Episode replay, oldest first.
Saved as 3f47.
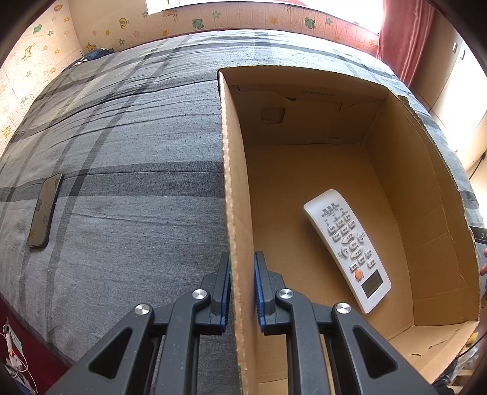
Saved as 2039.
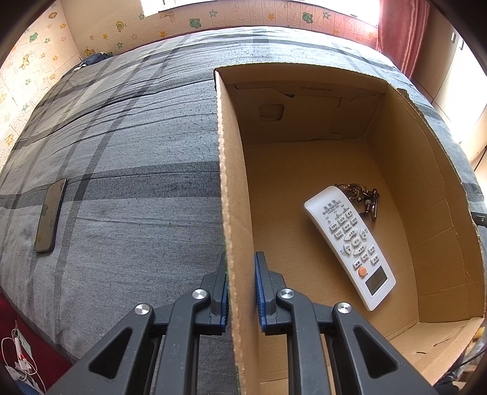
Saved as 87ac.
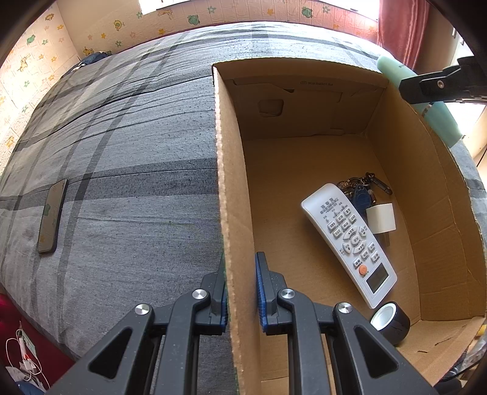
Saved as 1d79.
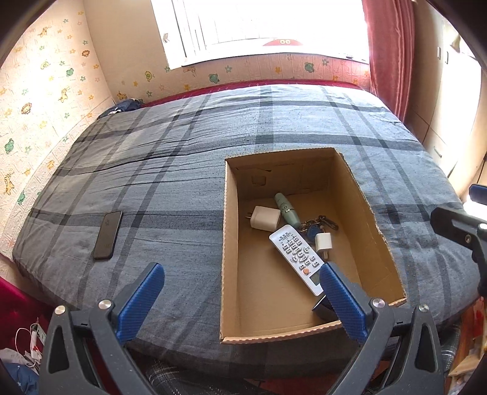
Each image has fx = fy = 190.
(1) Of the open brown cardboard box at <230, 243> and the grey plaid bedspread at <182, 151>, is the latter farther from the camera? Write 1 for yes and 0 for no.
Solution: 1
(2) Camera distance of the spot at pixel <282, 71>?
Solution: Roughly 41 in
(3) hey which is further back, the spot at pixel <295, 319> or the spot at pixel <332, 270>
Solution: The spot at pixel <295, 319>
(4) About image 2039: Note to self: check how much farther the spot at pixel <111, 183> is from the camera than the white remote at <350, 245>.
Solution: Roughly 3 in
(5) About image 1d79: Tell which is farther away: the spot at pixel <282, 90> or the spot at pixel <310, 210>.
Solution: The spot at pixel <282, 90>
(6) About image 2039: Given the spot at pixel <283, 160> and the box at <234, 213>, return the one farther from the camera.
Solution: The spot at pixel <283, 160>
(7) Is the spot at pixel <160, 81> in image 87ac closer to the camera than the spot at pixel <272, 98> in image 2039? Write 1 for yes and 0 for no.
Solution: 0
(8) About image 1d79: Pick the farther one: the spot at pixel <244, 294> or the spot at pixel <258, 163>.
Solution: The spot at pixel <258, 163>
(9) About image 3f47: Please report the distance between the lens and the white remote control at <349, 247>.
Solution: Roughly 6 in
